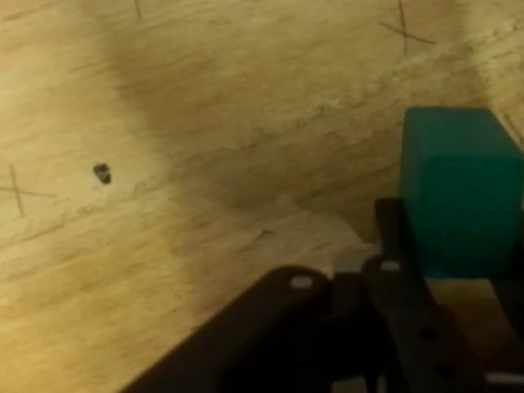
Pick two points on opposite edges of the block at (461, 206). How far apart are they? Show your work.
Physical size: about 4.5 cm
Edge pixels: (459, 278), (466, 108)
Size in pixels = sqrt((466 - 459)^2 + (278 - 108)^2) = 170 px
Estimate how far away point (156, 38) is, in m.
0.15
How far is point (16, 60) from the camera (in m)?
0.15
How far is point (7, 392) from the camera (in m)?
0.19
